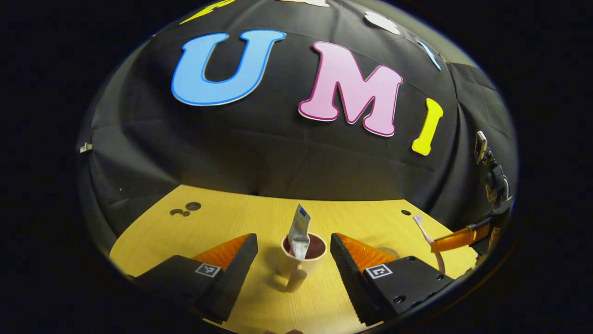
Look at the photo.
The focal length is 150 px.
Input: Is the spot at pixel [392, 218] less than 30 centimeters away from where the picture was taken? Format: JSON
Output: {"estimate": false}
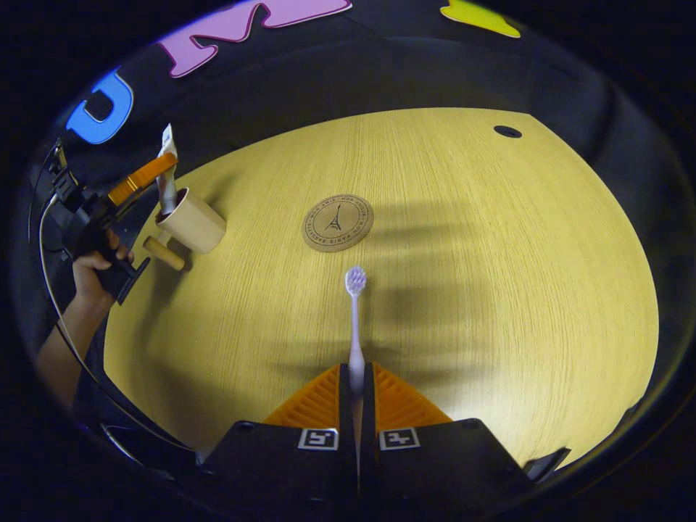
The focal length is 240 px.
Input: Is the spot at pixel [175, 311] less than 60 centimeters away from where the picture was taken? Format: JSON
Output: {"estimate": true}
